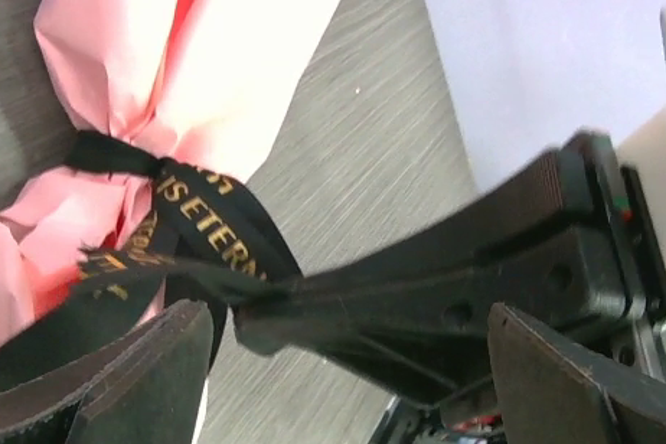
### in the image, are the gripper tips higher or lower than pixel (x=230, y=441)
Higher.

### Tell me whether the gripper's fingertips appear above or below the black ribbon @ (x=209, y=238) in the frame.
Below.

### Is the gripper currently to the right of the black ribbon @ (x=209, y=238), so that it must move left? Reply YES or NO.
YES.

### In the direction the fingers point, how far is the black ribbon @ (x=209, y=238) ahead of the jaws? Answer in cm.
6.2 cm.

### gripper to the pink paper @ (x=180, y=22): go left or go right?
Left.

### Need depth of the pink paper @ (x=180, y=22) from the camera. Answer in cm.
25.1 cm.

